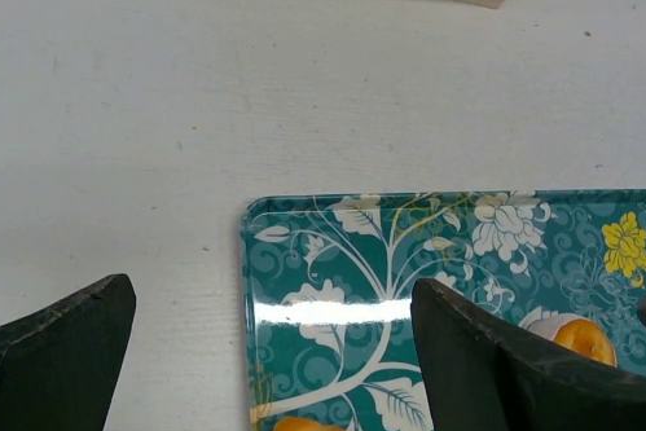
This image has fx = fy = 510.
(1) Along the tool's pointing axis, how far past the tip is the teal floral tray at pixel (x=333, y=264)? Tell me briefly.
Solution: I'd say 136 millimetres.
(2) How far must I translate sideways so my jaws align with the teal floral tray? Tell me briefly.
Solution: For the teal floral tray: 38 millimetres right.
